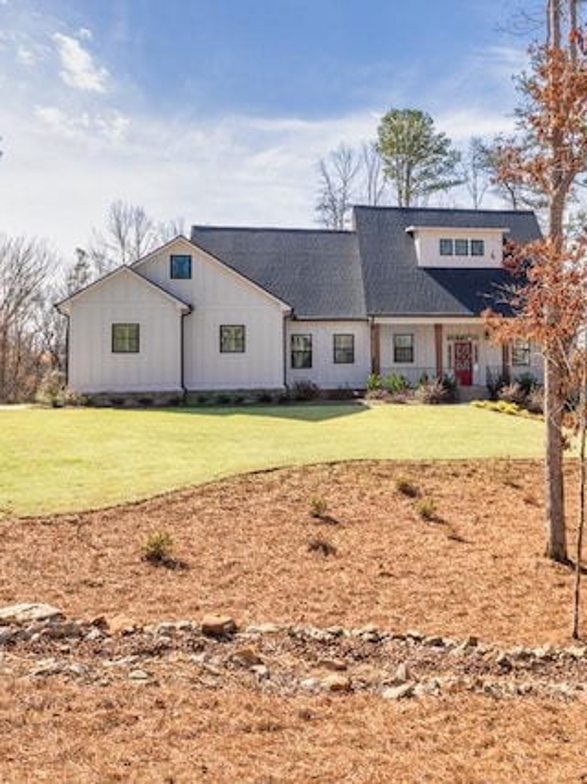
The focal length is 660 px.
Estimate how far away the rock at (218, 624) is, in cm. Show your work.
Opposite edges: (199, 627), (237, 625)
True span ≈ 33.9 cm
Apparent span = √((237 - 199)² + (627 - 625)²) = 38 px
Depth = focal length · true span / apparent span = 660 · 33.9 / 38 = 588.8 cm
